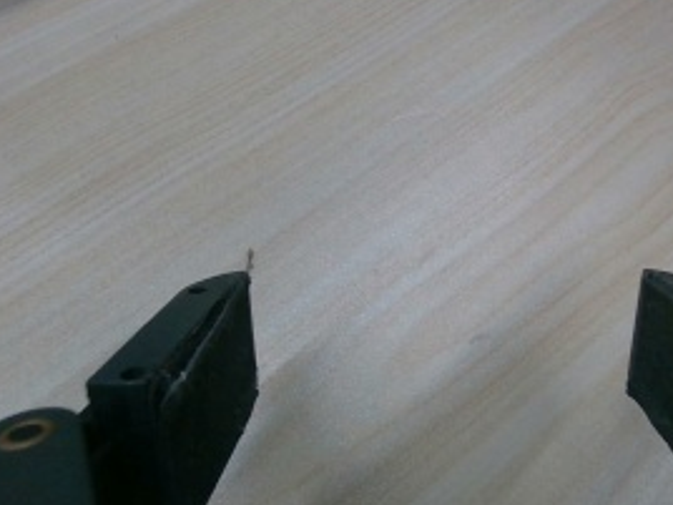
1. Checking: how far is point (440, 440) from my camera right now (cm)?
11.2
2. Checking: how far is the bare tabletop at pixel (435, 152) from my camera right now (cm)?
14.4
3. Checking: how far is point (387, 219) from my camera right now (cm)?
13.6
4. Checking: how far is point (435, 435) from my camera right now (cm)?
11.3
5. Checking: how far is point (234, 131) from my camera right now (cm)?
15.1
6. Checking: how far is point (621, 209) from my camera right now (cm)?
13.3
